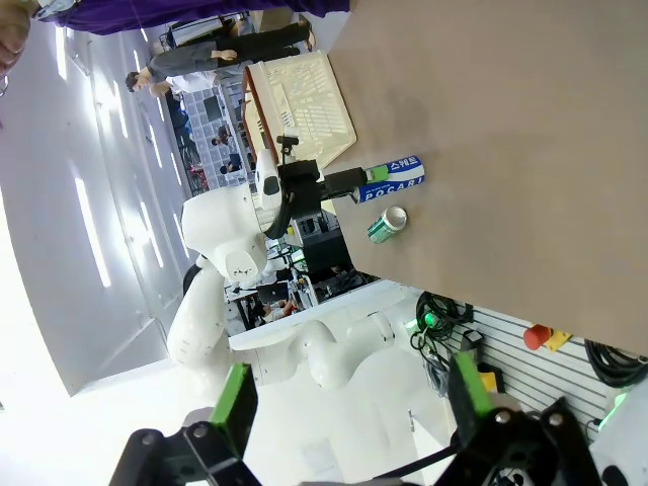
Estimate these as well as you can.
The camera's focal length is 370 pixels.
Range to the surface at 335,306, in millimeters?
~2010 mm
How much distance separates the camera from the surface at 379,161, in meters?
~0.749 m
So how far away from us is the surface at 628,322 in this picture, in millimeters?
~283 mm
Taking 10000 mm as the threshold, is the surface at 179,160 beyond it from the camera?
no
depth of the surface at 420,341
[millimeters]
~963 mm
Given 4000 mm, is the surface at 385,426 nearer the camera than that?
yes
